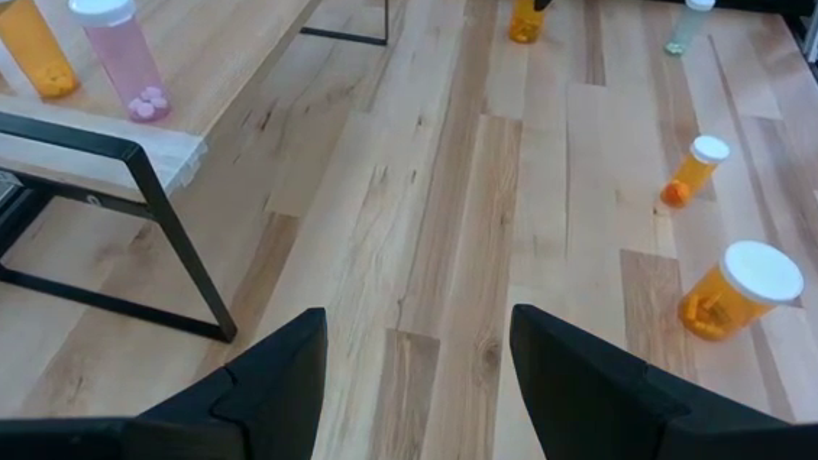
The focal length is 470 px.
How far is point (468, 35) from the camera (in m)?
0.576
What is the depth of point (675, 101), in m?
0.503
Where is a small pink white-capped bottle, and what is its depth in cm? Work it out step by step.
Location: (102, 5)
Endpoints: (103, 64), (145, 40)
Span in the image = sqrt((145 - 103)**2 + (64 - 40)**2) = 48 px
True span ~ 2.3 cm
Depth = focal length * true span / span in the image = 470 * 2.3 / 48 = 22.5 cm
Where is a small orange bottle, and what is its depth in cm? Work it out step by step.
Location: (710, 149)
Endpoints: (665, 203), (719, 139)
Span in the image = sqrt((719 - 665)**2 + (203 - 139)**2) = 84 px
True span ~ 6.7 cm
Depth = focal length * true span / span in the image = 470 * 6.7 / 84 = 37.5 cm
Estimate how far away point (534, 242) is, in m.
0.392
